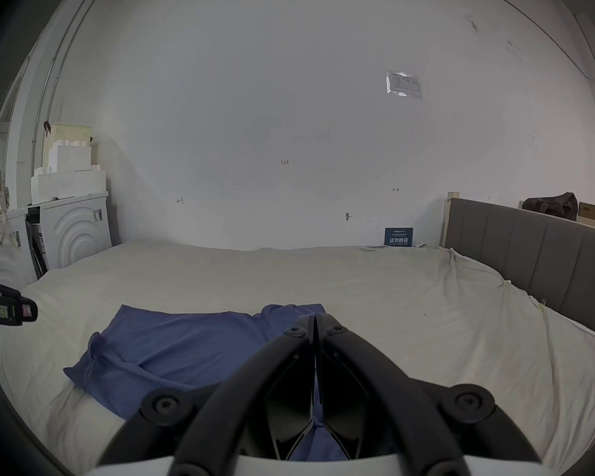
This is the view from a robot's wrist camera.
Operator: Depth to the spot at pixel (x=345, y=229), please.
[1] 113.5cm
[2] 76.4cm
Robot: 1
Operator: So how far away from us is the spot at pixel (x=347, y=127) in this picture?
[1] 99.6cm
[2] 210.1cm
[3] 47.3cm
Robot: 1
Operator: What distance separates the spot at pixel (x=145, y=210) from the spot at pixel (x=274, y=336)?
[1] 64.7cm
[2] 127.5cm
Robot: 2
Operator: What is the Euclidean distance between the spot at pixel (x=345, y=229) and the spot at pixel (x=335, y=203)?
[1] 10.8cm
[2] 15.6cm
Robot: 2
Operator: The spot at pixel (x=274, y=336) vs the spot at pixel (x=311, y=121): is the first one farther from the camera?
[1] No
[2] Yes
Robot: 1
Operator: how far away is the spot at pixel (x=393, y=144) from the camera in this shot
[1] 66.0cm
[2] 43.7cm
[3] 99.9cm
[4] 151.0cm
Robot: 3
